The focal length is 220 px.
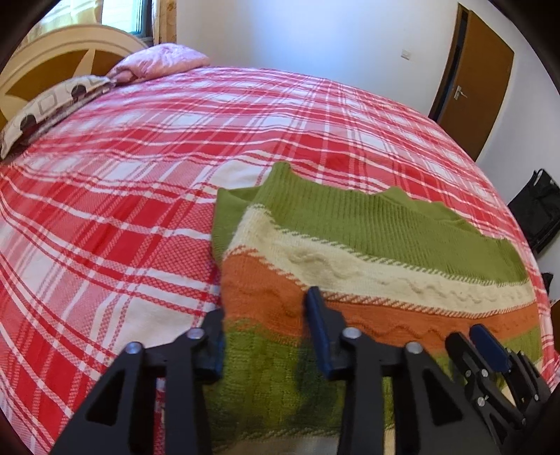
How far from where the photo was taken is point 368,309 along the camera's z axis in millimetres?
116

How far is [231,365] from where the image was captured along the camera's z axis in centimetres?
7.8

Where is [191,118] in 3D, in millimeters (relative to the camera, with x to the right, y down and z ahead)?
(-147, -216, 320)

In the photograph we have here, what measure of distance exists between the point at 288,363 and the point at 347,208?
13.3 centimetres

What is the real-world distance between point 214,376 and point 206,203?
148 mm

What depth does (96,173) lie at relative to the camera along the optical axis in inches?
8.14

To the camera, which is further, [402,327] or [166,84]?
[166,84]

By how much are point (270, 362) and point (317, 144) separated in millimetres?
271

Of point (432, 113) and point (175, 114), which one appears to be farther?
point (432, 113)

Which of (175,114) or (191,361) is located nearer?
(191,361)

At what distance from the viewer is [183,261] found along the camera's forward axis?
142mm

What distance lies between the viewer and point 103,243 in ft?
0.48

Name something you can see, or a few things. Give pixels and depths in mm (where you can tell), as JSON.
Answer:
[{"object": "patterned pillow", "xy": [52, 105]}, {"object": "black bag", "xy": [538, 210]}, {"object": "knitted sweater", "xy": [366, 245], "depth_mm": 150}, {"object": "pink pillow", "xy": [161, 62]}, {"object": "brown door", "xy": [472, 81]}]

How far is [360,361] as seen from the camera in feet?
0.20

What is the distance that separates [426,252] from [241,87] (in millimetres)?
607

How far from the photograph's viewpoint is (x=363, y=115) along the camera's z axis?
0.44m

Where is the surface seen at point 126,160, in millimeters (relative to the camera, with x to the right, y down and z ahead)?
(-200, -107, 228)

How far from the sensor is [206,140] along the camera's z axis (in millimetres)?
266
